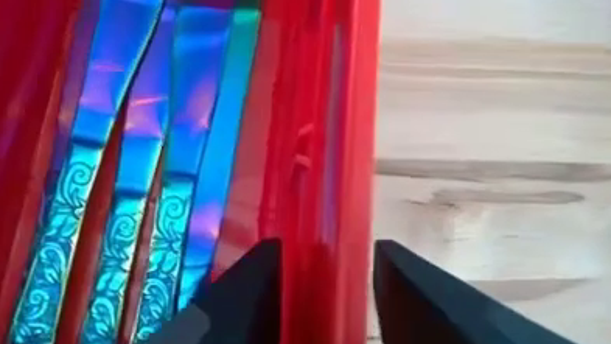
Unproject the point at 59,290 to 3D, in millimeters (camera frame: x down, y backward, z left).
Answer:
(36, -152, 76)

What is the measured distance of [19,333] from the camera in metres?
0.147

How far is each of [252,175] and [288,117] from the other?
2.3cm

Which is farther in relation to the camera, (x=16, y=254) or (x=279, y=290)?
(x=16, y=254)

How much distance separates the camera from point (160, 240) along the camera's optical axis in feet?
0.526

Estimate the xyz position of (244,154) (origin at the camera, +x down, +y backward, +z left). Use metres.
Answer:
(-0.006, -0.175, 0.021)

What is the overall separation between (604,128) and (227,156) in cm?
15.1

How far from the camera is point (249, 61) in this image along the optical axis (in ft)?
0.599

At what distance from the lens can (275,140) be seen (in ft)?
0.574

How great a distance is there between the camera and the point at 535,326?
7.0 cm

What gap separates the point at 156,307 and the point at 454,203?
0.110 meters

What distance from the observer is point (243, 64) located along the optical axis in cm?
18.2

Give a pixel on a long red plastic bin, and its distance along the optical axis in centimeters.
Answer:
[324,131], 9.5 centimeters

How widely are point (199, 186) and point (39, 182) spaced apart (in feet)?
0.171

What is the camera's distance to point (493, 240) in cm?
18.5

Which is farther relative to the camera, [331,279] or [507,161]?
[507,161]

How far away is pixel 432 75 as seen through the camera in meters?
0.199

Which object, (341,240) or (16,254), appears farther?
(16,254)
